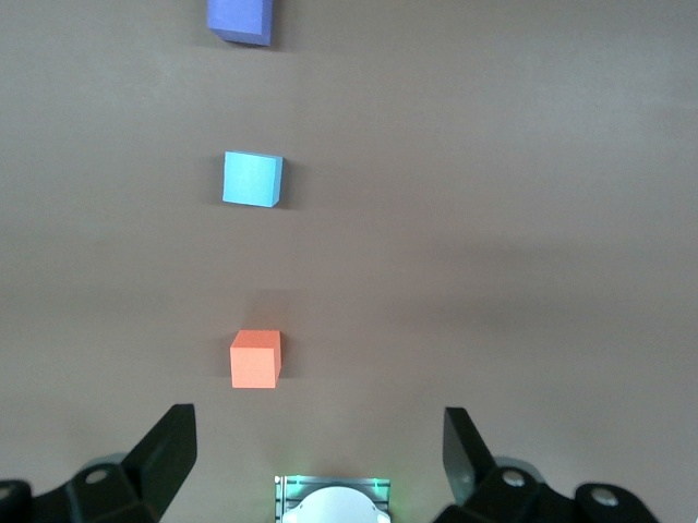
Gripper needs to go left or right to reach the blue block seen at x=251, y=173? left
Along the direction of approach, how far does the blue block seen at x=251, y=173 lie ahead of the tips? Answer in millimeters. 365
